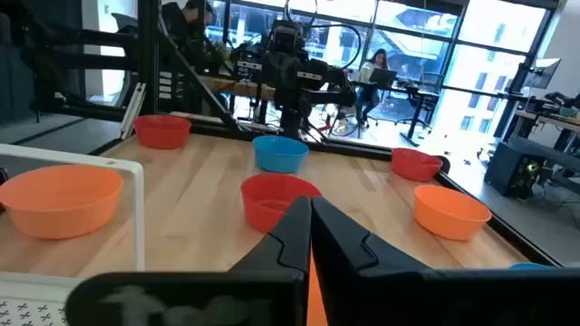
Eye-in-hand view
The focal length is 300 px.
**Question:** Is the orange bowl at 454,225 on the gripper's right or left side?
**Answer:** right

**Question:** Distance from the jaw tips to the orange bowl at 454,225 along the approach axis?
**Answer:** 29 centimeters

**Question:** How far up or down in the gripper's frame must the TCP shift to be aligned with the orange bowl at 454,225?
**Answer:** down: 19 centimeters

